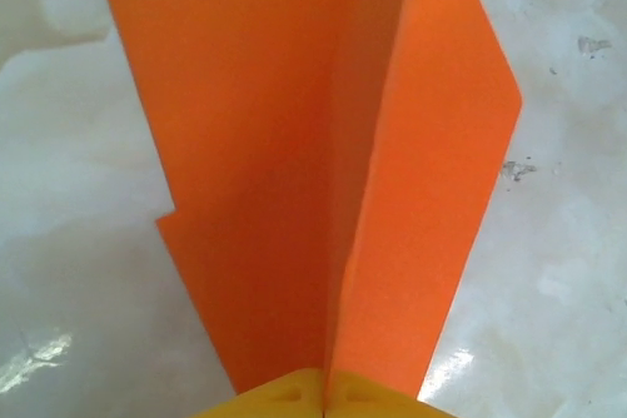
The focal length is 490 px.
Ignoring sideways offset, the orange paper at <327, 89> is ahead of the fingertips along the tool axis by 5.1cm.
